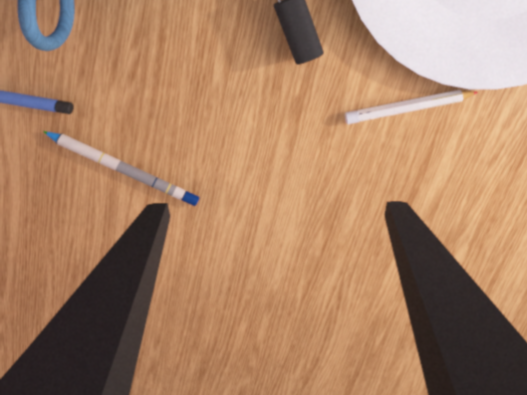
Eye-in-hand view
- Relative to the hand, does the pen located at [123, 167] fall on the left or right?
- left
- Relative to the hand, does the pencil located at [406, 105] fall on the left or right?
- right
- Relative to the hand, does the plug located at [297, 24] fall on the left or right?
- right
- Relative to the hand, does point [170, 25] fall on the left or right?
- left
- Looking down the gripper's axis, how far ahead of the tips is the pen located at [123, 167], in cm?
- 21.0cm
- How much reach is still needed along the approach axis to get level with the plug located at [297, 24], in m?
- 0.223m
